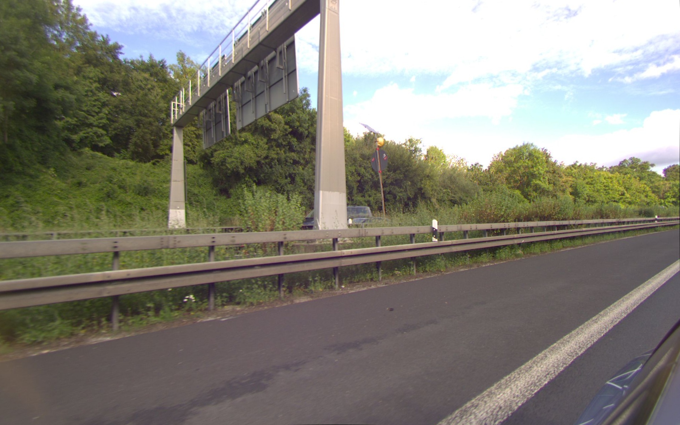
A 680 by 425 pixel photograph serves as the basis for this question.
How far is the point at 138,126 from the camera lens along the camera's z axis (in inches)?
1362

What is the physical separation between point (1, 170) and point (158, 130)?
1956 centimetres

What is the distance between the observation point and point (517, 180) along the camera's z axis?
63.1m

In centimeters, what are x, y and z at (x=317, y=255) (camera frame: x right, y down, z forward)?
(-33, 85, 658)

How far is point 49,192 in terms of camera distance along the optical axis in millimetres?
21124

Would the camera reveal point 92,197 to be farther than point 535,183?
No

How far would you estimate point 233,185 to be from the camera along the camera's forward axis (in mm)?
27783

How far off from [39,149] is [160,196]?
7.73 m

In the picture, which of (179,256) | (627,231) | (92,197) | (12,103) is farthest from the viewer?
(627,231)

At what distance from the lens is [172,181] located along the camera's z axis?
71.1 feet

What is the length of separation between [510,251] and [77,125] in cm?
3861

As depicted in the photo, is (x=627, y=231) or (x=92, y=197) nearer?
(x=92, y=197)

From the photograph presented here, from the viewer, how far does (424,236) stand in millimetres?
9875

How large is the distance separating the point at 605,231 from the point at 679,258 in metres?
11.2

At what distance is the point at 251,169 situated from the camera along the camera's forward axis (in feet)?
92.8

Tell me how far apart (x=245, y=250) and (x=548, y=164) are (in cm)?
6580

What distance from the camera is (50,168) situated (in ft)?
73.8

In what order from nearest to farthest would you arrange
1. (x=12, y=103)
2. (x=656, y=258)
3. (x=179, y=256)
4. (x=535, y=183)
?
(x=179, y=256), (x=656, y=258), (x=12, y=103), (x=535, y=183)

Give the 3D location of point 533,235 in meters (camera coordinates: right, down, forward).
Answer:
(7.44, 0.99, 13.17)

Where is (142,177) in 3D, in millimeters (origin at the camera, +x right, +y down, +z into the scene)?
(-13573, -2087, 24693)

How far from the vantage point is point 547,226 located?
15285mm

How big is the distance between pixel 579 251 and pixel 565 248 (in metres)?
2.58

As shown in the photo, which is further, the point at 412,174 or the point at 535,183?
the point at 535,183
